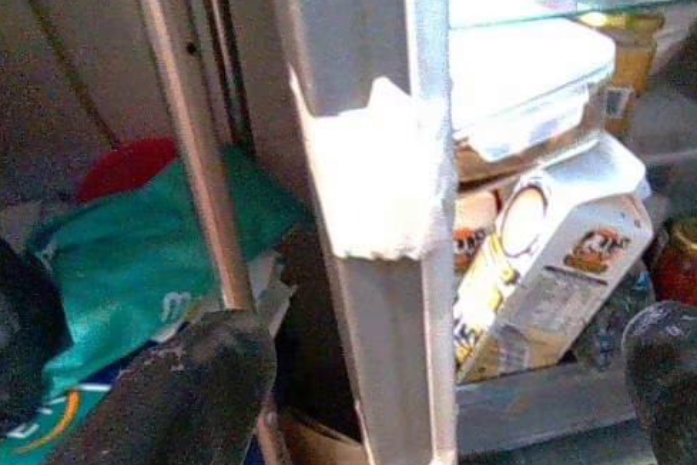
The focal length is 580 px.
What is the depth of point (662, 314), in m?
0.10
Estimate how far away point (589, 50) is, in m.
0.32
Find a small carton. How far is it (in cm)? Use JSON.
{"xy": [572, 227], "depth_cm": 33.9}
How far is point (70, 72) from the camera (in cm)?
57.6
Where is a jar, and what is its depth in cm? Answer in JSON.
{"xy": [686, 263], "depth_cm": 39.4}
